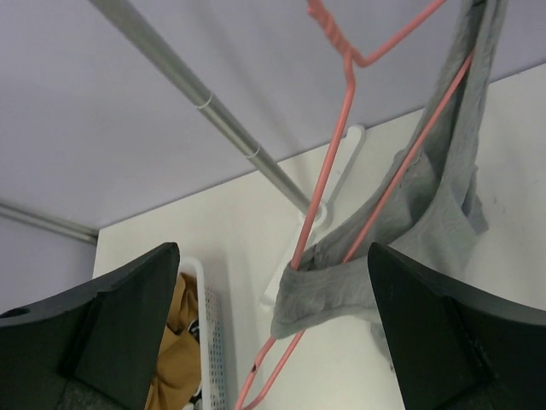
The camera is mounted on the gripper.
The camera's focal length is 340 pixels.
Input: Check the distance from my fingertips to the basket seen at (x=213, y=379).
Output: 44.9 centimeters
Input: Right or left: which way to slide the gripper toward the grey garment seen at (x=431, y=219)?
Output: right
Input: Along the tool's pointing axis, how far past the tip is the grey garment seen at (x=431, y=219)?
Output: 9.8 centimeters
